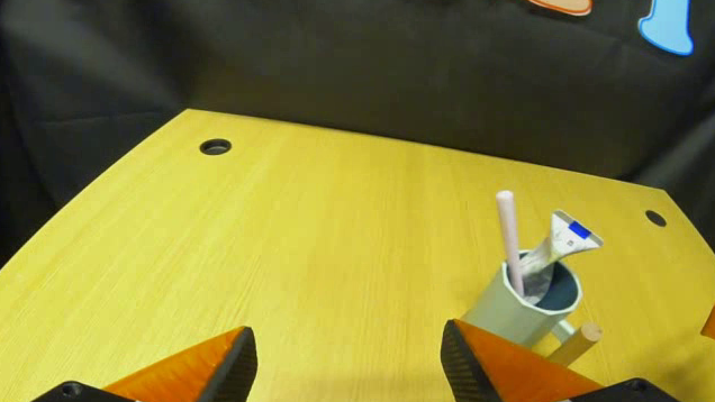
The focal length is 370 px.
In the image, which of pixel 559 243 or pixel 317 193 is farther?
pixel 317 193

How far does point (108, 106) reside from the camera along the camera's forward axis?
22.03 inches

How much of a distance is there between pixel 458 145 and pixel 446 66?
173 mm

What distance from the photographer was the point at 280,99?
2.016ft

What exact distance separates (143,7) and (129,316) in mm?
579

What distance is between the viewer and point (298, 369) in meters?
0.277

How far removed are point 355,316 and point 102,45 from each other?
664 millimetres

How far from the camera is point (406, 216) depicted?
1.536 ft

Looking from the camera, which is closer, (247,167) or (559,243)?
(559,243)

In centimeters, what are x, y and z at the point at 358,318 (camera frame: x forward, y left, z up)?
(33.1, -0.1, -12.9)

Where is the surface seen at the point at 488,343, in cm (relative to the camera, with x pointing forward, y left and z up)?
(12.8, -5.3, -6.5)

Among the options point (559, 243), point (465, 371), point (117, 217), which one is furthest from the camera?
point (117, 217)

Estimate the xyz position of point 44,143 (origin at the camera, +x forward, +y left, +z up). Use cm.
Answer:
(55.6, 68.5, 13.4)

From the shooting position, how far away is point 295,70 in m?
0.572

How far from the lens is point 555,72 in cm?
52.3

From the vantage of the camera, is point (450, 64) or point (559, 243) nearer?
point (559, 243)

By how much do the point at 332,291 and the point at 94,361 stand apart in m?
0.253

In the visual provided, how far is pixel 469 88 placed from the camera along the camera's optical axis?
567 mm

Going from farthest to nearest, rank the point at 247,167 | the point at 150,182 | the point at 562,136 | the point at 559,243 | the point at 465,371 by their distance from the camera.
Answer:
the point at 562,136, the point at 247,167, the point at 150,182, the point at 559,243, the point at 465,371

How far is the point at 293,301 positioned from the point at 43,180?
2.469ft

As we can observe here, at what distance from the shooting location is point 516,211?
502mm

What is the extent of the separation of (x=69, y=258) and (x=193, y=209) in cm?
18.0

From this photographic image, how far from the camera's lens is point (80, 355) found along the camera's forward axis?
0.231 metres
